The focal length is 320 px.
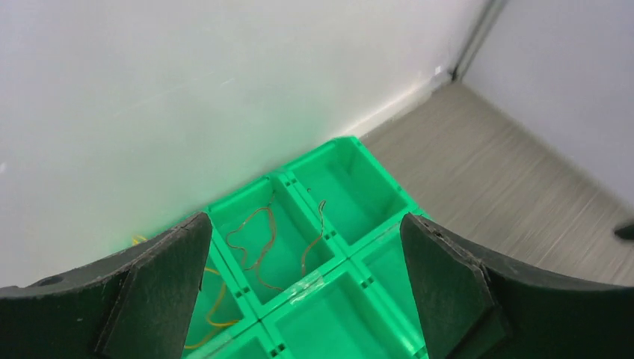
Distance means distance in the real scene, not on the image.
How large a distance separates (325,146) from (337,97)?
0.254 ft

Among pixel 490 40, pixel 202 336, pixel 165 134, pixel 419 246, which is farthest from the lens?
pixel 490 40

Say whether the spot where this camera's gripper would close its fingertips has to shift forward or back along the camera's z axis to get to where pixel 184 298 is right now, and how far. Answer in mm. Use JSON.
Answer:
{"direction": "back", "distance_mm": 34}

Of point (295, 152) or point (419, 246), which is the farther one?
point (295, 152)

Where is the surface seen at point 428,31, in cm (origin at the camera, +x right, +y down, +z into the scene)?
(18.2, -24.3, 52.5)

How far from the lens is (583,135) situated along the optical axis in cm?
57.8

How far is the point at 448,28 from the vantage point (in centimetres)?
56.6

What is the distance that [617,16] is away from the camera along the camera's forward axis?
1.534ft

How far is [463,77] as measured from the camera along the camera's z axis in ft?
2.299

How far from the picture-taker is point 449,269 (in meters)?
0.099

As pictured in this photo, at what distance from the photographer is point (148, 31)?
246mm

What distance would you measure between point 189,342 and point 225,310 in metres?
0.055

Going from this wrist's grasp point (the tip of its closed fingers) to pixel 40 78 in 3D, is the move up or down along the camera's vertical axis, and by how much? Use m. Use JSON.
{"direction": "up", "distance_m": 0.089}

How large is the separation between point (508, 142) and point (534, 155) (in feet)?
0.163

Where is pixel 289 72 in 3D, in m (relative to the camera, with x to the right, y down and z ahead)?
(-0.032, -0.128, 0.384)

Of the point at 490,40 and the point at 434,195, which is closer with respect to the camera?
the point at 434,195

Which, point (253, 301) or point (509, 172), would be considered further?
point (509, 172)

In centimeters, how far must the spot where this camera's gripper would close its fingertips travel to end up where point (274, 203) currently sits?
35.5

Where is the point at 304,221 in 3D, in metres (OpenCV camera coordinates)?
(-0.016, 0.055, 0.428)

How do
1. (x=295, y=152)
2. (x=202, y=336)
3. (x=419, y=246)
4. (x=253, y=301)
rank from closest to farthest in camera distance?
1. (x=419, y=246)
2. (x=253, y=301)
3. (x=202, y=336)
4. (x=295, y=152)

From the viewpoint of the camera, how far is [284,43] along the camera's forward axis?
13.57 inches

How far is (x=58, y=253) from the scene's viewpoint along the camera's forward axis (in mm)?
351

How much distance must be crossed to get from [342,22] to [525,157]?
0.426 meters

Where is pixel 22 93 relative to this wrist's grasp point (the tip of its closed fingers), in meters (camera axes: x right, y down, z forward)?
(-0.201, -0.078, 0.073)

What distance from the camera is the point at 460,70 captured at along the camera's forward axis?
0.700m

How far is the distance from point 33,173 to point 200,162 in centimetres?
16.0

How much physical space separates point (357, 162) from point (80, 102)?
347 millimetres
